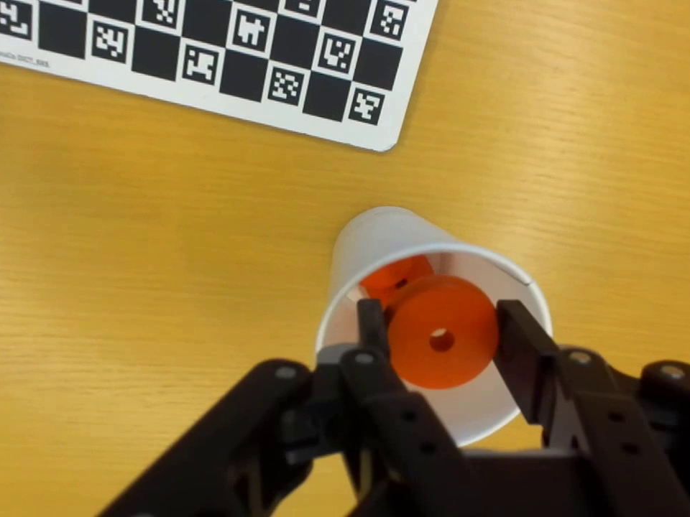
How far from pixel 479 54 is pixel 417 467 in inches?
9.09

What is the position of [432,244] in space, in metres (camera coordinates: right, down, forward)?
(0.030, -0.005, 0.178)

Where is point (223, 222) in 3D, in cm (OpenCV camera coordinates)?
(-6.5, -1.9, 28.0)

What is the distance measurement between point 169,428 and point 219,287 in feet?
0.331

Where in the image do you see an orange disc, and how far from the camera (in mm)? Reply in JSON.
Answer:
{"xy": [444, 369], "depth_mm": 166}

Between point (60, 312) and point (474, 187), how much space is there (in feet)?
0.775

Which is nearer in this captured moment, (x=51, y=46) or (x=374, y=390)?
(x=374, y=390)

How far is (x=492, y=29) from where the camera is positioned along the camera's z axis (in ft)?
0.850

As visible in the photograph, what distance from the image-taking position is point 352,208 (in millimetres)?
284

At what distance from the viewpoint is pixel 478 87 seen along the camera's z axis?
0.879 feet

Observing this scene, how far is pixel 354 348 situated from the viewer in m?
0.130

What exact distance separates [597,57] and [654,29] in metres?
0.030

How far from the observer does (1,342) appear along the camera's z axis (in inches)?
11.49

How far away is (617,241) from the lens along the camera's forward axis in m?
0.307

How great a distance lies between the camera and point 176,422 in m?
0.322

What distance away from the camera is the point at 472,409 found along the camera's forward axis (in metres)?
0.222

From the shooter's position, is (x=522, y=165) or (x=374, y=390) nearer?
(x=374, y=390)

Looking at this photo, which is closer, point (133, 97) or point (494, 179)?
point (133, 97)
